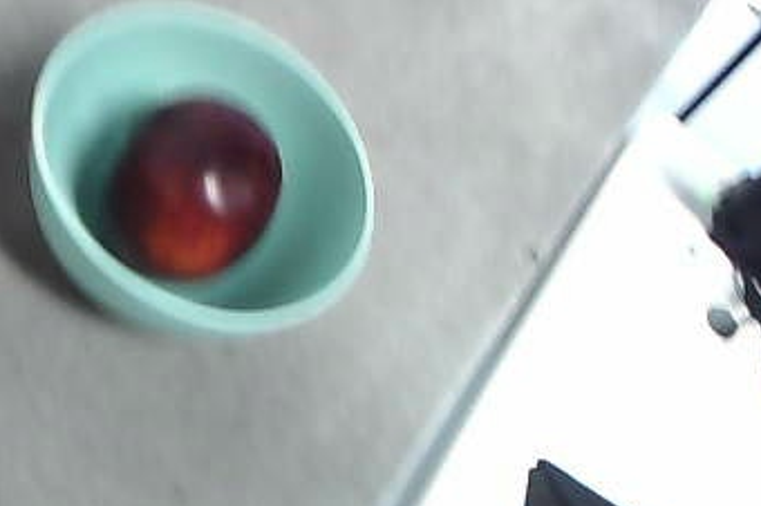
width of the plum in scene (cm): 5.3
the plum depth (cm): 33.3
